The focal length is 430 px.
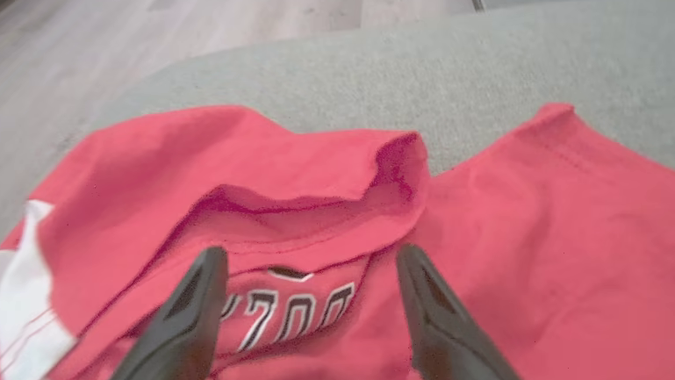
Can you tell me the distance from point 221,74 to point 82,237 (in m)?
0.20

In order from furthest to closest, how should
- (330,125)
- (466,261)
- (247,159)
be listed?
(330,125), (247,159), (466,261)

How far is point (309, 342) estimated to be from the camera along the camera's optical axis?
0.12 meters

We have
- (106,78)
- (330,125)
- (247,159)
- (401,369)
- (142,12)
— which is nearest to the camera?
(401,369)

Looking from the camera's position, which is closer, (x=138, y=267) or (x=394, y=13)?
(x=138, y=267)

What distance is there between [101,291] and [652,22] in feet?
1.03

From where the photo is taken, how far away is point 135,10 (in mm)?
1451

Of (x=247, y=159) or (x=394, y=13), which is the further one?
(x=394, y=13)

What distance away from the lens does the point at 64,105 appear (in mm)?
1060

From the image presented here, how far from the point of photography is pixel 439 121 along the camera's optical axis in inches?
8.45

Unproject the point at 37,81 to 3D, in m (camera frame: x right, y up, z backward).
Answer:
(-0.855, 0.313, -1.182)

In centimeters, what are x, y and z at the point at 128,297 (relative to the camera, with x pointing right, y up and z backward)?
(-5.9, -3.0, -11.6)

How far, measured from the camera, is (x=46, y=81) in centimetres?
117.2

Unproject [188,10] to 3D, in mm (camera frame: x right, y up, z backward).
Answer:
(-473, 567, -1372)

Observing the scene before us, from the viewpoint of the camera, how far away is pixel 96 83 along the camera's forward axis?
1.12m

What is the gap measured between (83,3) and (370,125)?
1.79 meters

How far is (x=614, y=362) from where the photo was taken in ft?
0.37

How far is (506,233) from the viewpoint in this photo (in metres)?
0.14

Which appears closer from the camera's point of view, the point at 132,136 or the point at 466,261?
the point at 466,261

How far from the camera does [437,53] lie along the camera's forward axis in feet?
0.88

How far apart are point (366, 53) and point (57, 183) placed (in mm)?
200

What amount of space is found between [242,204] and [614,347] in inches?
4.56

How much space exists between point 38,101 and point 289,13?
72.1cm
